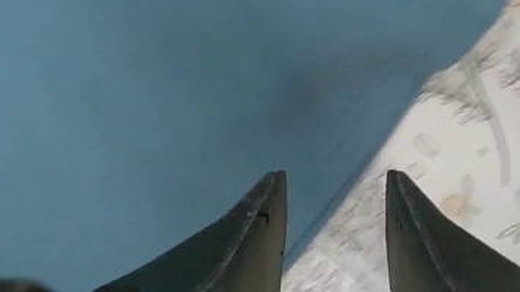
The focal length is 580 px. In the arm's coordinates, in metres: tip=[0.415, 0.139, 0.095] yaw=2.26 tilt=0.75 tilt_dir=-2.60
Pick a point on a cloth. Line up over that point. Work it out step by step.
Cloth: at (135, 14)
Spot straight below the gripper: (311, 130)
Error right in the picture: about -0.065 m
Error up in the picture: about 0.046 m
Picture right, in the arm's axes = (cos(yaw), sin(yaw)) = (cos(2.26), sin(2.26)) = (-0.636, 0.772)
Picture up, in the arm's axes = (-sin(yaw), cos(yaw)) = (-0.772, -0.636)
Move = error right * picture right + error up * picture up = -0.065 * (-0.636, 0.772) + 0.046 * (-0.772, -0.636) = (0.006, -0.079) m
New position = tip + move = (0.415, 0.139) + (0.006, -0.079) = (0.421, 0.060) m
Length of the move = sqrt(0.006^2 + (-0.079)^2) = 0.079 m
Lined up already (within 0.02 m)? 0.079 >= 0.02, so no
